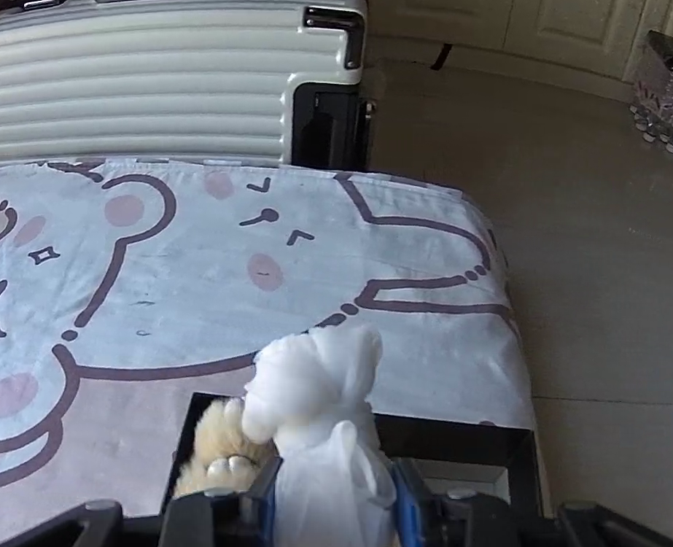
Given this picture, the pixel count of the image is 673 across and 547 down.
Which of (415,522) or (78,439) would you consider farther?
(78,439)

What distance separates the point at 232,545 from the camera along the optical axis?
0.290 ft

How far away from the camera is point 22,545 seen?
0.215 ft

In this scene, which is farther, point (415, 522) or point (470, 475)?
point (470, 475)

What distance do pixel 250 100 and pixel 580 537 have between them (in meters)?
0.57

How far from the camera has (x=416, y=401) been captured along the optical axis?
1.444 feet

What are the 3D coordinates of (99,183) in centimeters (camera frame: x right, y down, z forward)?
(-28.9, -11.7, 61.9)

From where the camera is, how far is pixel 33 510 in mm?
296

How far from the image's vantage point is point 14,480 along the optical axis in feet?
1.02

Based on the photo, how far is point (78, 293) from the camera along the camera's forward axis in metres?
0.47

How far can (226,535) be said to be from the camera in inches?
3.47

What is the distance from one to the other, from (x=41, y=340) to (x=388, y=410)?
30.2 cm

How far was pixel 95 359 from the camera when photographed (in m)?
0.41

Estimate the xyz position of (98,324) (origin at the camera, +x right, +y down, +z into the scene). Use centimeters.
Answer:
(-20.9, 3.9, 44.5)

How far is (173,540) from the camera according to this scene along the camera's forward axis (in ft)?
0.24

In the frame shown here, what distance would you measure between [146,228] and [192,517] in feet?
1.72

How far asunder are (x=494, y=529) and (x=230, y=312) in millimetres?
429

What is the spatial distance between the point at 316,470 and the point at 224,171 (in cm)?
56.5

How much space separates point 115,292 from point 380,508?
1.399 feet

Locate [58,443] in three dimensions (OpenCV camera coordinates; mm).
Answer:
(-202, 117, 342)
